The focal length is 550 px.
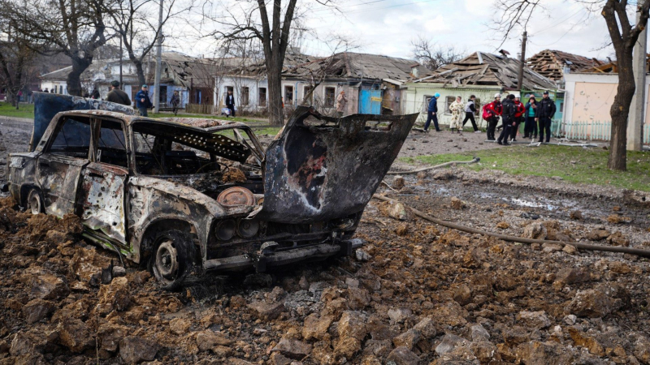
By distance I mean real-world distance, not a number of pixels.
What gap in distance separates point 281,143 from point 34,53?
94.5ft

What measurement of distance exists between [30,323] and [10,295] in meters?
0.61

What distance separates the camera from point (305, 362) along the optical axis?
369cm

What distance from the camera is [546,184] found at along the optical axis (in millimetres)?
12047

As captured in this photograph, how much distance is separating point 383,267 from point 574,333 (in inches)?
84.9

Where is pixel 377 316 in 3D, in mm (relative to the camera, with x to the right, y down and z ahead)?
(421, 1080, 4453)

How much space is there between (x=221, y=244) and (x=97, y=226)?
5.58ft

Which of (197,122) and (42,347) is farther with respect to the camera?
(197,122)

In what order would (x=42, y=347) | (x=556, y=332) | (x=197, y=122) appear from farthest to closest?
(x=197, y=122), (x=556, y=332), (x=42, y=347)

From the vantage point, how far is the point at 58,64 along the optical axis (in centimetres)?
7594

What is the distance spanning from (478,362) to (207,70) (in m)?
46.6

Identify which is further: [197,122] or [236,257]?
[197,122]

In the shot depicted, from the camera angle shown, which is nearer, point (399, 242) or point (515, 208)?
point (399, 242)

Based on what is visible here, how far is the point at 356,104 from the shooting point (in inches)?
1427

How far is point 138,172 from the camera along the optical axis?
208 inches

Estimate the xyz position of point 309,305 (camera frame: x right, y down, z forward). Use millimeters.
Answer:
(-127, 1039, 4684)

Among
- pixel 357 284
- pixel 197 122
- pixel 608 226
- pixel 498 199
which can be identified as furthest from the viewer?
pixel 498 199

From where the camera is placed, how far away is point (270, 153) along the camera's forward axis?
14.6 ft

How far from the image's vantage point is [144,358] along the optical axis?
3.58 m

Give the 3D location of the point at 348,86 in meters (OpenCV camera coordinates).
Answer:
(1.51, -6.29, 36.25)

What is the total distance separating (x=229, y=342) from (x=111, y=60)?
2207 inches

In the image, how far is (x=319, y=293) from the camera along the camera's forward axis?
4922 mm

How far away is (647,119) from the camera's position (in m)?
24.3
